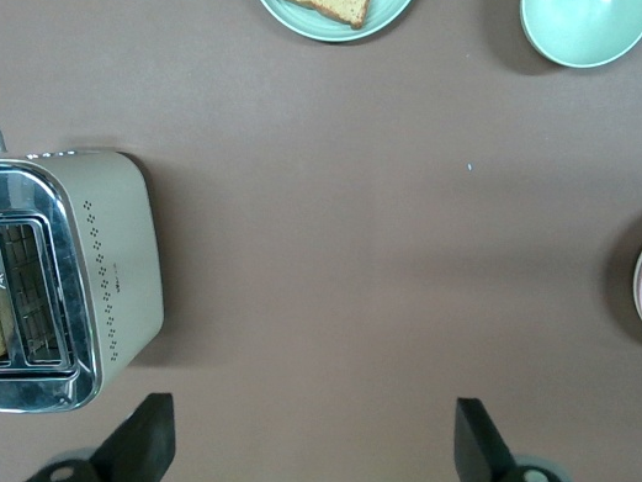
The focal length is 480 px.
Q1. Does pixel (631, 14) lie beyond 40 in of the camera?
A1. no

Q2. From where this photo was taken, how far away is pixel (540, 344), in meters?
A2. Pixel (540, 344) sits about 0.606 m away.

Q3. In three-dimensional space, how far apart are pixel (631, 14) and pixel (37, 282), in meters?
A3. Approximately 0.675 m.

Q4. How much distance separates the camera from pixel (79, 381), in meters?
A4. It's about 0.492 m away.

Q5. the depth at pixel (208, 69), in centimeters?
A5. Approximately 56.5 cm.

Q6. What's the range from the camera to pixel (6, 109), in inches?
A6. Maybe 23.5 in.

